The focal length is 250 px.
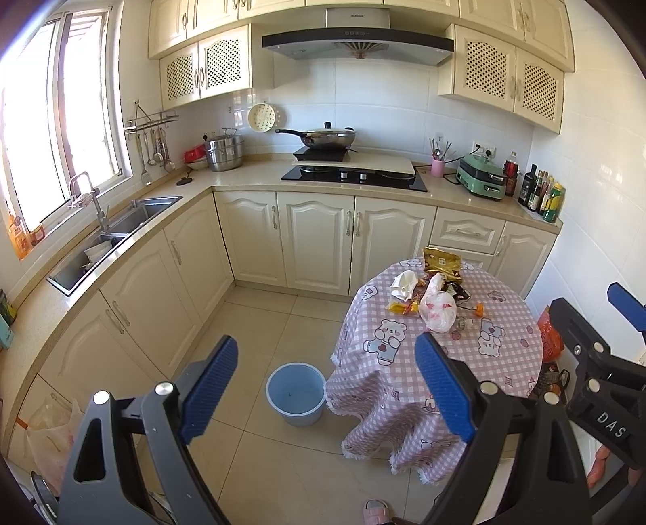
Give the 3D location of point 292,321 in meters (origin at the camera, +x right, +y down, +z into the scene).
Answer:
(-0.200, 0.317, 1.508)

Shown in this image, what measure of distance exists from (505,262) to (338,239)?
0.99 m

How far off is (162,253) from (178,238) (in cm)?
13.1

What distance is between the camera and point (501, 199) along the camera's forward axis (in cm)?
114.8

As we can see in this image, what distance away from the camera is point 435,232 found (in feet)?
3.83

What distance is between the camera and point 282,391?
3.395 feet

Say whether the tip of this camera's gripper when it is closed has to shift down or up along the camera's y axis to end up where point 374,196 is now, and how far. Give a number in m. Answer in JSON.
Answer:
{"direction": "up", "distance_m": 0.383}

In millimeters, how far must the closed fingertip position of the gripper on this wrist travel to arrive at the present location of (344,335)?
683

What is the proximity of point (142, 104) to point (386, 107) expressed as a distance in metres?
1.61

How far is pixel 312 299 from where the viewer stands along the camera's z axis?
5.438 feet

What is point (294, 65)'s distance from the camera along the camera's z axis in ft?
3.99

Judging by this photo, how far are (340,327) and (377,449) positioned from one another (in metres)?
0.82

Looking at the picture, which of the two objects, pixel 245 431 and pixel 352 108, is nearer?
pixel 245 431

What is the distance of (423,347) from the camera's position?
109mm

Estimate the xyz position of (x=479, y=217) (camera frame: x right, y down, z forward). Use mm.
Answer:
(773, -263, 1054)

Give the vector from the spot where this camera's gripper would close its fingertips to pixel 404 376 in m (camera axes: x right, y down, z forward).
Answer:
(0.170, 0.195, 0.349)

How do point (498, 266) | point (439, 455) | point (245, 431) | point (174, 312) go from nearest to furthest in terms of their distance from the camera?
point (439, 455) → point (245, 431) → point (174, 312) → point (498, 266)

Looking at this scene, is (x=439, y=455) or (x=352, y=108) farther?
(x=352, y=108)

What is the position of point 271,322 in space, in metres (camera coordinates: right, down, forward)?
(-0.337, 0.329, 1.497)

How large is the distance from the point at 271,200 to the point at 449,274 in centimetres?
95.4

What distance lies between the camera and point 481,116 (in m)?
1.15

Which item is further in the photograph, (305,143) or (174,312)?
(305,143)

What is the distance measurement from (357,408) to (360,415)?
9.4 cm

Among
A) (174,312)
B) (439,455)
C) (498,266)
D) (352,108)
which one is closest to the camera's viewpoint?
(439,455)

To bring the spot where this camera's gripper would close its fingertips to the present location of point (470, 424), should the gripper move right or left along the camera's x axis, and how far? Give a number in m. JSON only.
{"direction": "right", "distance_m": 0.051}

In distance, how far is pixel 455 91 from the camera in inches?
35.22

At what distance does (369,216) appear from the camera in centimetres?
120.2
